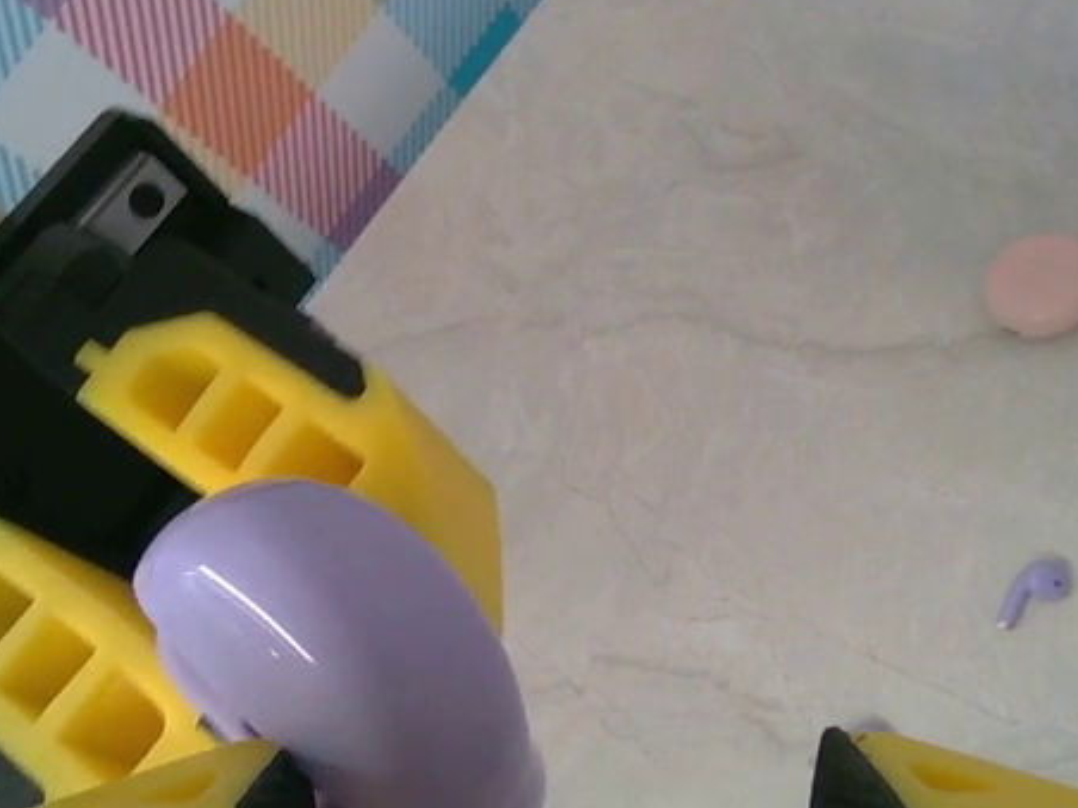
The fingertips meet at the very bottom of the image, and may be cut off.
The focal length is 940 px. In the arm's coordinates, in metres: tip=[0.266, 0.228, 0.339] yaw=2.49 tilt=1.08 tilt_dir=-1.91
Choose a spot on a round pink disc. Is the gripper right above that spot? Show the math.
Round pink disc: pixel (1043, 284)
Going straight down, the gripper lands at: (561, 783)
Error right in the image ≈ 0.074 m
Error up in the image ≈ 0.250 m
Image right, in the arm's axes = (cos(yaw), sin(yaw)) = (cos(2.49), sin(2.49)) = (-0.795, 0.606)
Image up, in the arm's axes = (-sin(yaw), cos(yaw)) = (-0.606, -0.795)
Move = error right * image right + error up * image up = 0.074 * (-0.795, 0.606) + 0.250 * (-0.606, -0.795) = (-0.210, -0.154) m
Goal = tip + move = (0.266, 0.228) + (-0.210, -0.154) = (0.056, 0.074) m
Length of the move = sqrt((-0.210)^2 + (-0.154)^2) = 0.260 m
Lined up (within 0.02 m)? 0.260 >= 0.02, so no
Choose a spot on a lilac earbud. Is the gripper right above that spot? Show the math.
Lilac earbud: pixel (1043, 580)
Going straight down, the gripper lands at: (561, 783)
Error right in the image ≈ 0.040 m
Error up in the image ≈ 0.121 m
Image right, in the arm's axes = (cos(yaw), sin(yaw)) = (cos(2.49), sin(2.49)) = (-0.795, 0.606)
Image up, in the arm's axes = (-sin(yaw), cos(yaw)) = (-0.606, -0.795)
Move = error right * image right + error up * image up = 0.040 * (-0.795, 0.606) + 0.121 * (-0.606, -0.795) = (-0.105, -0.072) m
Goal = tip + move = (0.266, 0.228) + (-0.105, -0.072) = (0.161, 0.156) m
Length of the move = sqrt((-0.105)^2 + (-0.072)^2) = 0.127 m
Lined up (within 0.02 m)? 0.127 >= 0.02, so no
